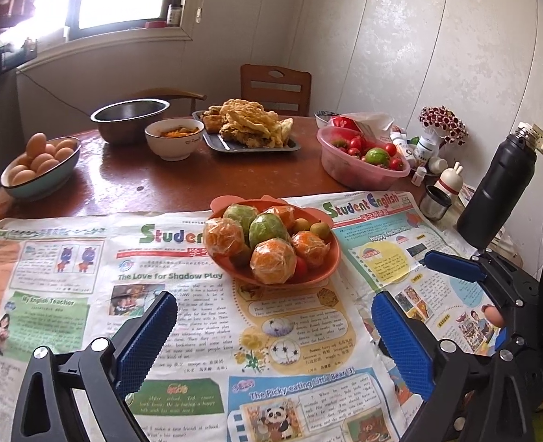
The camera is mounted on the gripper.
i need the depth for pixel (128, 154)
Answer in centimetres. ~42.0 centimetres.
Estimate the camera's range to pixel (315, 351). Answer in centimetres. ~20.1 centimetres.
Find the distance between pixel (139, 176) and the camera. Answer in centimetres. ~36.6 centimetres.
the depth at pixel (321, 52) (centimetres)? ~106.5 centimetres.
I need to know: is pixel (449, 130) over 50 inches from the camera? No.
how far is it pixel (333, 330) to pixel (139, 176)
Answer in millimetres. ~372 millimetres.
